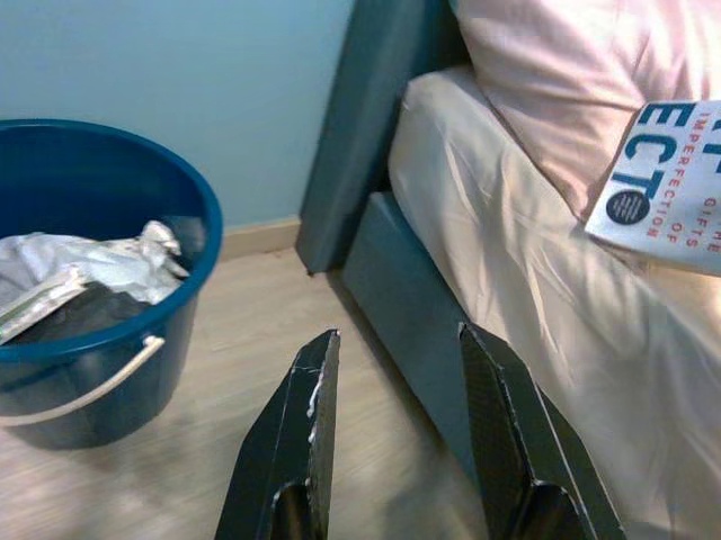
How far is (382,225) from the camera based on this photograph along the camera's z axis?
2.172 feet

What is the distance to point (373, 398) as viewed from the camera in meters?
0.735

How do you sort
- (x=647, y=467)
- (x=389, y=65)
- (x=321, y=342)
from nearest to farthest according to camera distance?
(x=321, y=342)
(x=647, y=467)
(x=389, y=65)

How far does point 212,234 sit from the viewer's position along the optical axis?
45.9cm

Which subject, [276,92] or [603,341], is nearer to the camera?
[603,341]

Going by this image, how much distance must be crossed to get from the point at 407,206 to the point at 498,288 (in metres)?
0.181

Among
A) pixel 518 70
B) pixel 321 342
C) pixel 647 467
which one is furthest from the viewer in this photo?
pixel 518 70

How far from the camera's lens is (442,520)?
0.643 meters

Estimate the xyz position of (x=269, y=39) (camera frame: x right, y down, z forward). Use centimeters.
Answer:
(-11.4, -27.5, 54.9)

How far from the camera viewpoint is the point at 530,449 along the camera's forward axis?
0.070 meters

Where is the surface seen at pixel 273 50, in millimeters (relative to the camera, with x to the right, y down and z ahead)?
(-113, -268, 562)

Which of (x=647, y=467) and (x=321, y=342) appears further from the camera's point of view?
(x=647, y=467)

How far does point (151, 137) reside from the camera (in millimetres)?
575

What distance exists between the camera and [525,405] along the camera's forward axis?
0.255ft

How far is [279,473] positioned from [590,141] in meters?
0.458

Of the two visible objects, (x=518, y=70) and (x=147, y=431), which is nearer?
(x=518, y=70)

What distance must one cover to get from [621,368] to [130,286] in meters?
0.498

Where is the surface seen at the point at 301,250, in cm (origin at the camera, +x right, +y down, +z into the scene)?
(-12.1, -3.4, 87.1)

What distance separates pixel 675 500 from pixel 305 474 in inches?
16.83

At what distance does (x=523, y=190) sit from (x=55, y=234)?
55.5 centimetres

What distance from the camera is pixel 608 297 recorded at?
401mm

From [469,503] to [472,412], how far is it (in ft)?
2.190

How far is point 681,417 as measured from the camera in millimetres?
364
